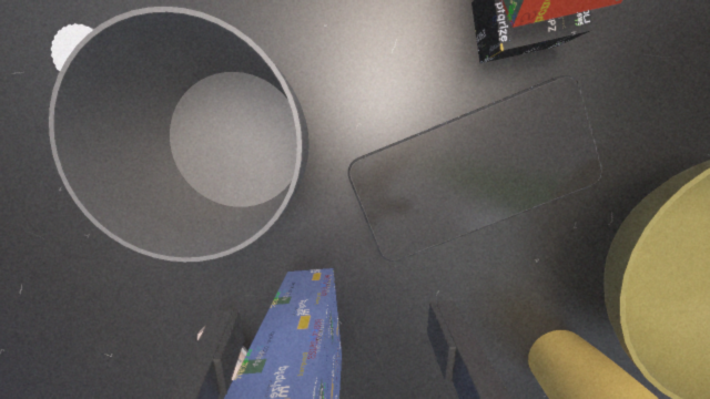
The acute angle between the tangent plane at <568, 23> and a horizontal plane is 0°.
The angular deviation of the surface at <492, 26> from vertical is 0°.
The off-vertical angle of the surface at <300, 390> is 0°.
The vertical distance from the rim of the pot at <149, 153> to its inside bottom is 8 centimetres.
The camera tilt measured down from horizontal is 80°.
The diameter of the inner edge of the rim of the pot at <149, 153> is 11 centimetres.
